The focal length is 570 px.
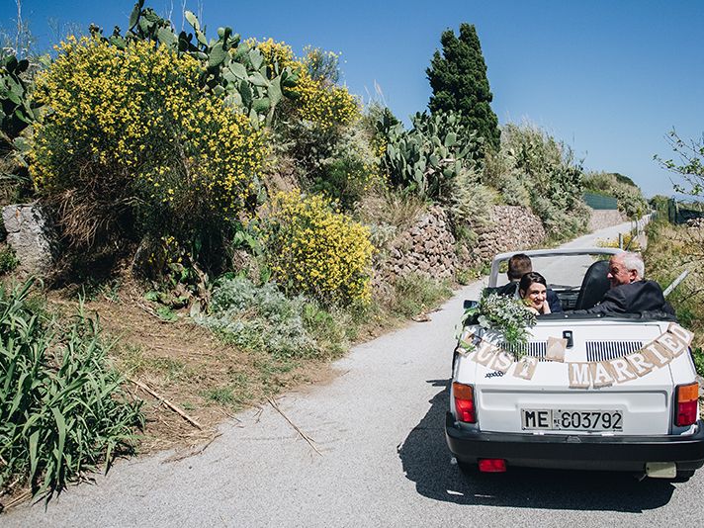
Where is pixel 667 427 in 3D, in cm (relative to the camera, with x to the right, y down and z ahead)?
(201, 104, 357)

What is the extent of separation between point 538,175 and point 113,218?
23.4 metres

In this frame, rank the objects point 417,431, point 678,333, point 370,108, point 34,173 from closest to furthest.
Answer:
point 678,333
point 417,431
point 34,173
point 370,108

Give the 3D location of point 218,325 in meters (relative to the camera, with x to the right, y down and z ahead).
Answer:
(-1.89, 0.87, 8.10)

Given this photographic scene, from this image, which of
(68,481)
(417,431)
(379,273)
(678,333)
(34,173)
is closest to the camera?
(678,333)

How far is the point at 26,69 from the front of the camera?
949cm

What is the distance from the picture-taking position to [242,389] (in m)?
6.66

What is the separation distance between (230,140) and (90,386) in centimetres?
433

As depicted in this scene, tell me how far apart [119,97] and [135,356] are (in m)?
3.36

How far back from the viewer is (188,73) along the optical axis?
8144 millimetres

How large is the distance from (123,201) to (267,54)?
592 centimetres

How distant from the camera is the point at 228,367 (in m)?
7.12

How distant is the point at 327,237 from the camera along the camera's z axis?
9518 millimetres

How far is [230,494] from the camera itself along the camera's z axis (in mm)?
4396

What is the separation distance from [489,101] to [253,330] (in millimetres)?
21153

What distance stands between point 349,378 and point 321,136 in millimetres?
7287

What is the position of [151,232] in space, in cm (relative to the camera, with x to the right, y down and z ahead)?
(-303, -47, 869)

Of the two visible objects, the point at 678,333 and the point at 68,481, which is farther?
the point at 68,481

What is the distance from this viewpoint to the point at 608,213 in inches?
1551

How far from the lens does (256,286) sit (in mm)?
9402

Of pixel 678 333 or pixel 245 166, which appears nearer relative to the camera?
pixel 678 333

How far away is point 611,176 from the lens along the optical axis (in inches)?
2090
